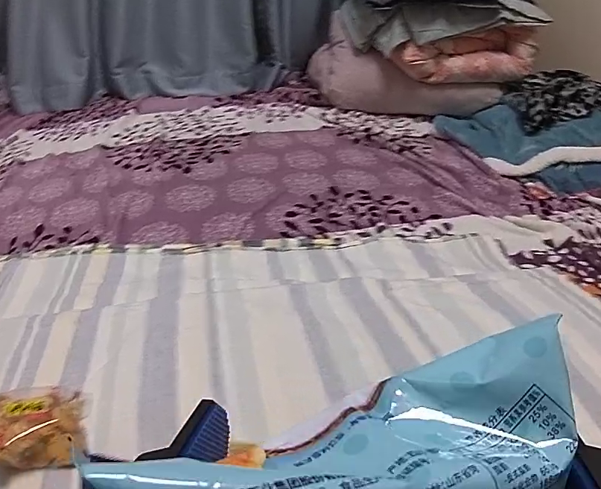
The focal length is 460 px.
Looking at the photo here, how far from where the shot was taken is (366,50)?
1258mm

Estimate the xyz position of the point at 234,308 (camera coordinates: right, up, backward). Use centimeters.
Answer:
(-7.3, -6.9, -49.2)

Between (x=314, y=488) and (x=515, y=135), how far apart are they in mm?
1275

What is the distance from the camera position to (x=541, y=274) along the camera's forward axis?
1.971 ft

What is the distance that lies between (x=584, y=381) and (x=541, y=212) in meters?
0.64

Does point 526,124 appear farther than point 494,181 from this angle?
Yes

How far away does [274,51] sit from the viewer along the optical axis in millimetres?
1387

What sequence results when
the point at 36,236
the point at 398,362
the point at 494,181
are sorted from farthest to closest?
the point at 494,181
the point at 36,236
the point at 398,362

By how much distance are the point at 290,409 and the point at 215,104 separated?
1124mm

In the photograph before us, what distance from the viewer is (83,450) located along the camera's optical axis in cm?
30.4

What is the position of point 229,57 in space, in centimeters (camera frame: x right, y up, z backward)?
(-23.9, 59.0, -136.5)

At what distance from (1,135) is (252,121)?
75.3 cm

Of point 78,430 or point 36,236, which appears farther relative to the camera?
point 36,236

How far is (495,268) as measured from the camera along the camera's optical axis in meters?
0.71

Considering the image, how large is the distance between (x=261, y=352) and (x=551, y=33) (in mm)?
1521

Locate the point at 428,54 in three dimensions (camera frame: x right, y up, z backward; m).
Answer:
(0.343, 0.548, -1.189)

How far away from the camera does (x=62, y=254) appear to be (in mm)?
661

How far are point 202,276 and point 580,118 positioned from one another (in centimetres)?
107.2

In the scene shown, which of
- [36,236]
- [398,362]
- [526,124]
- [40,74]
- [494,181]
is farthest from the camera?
[40,74]

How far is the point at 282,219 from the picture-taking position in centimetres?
79.7

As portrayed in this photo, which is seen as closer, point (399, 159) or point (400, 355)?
point (400, 355)

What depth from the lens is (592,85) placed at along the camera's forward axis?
3.476 ft

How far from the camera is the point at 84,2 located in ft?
3.78
